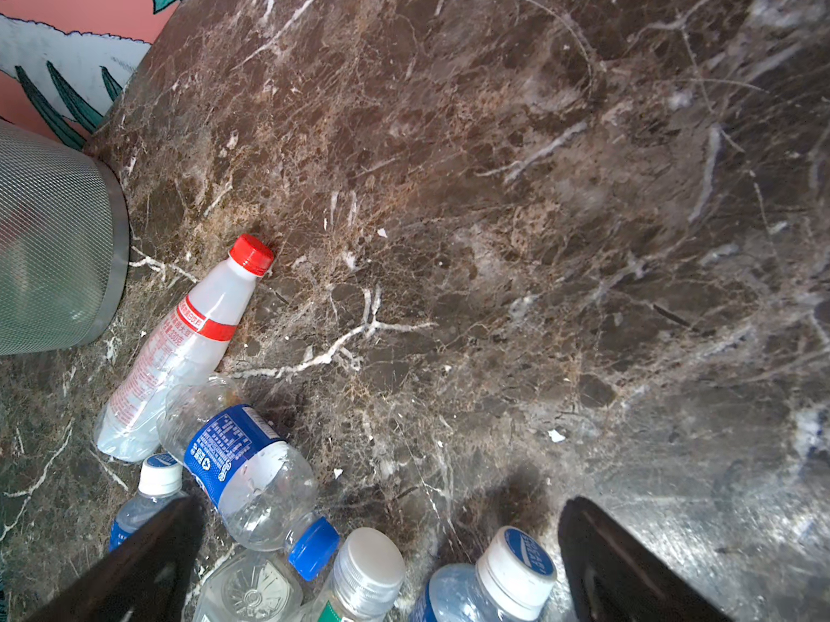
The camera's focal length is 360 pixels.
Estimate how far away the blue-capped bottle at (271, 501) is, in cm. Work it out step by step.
Actual size ≈ 16.3 cm
Edge pixels: (183, 386), (322, 568)
Apparent size = √((322 − 183)² + (568 − 386)²) = 229 px
Depth = focal length × actual size / apparent size = 360 × 16.3 / 229 = 25.6 cm
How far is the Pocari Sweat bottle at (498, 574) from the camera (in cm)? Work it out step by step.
Actual size ≈ 6.0 cm
Edge pixels: (433, 574), (554, 574)
Apparent size = 554 − 433 = 121 px
Depth = focal length × actual size / apparent size = 360 × 6.0 / 121 = 17.9 cm
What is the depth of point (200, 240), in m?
0.343
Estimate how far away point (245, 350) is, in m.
0.311
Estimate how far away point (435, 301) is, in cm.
23.3
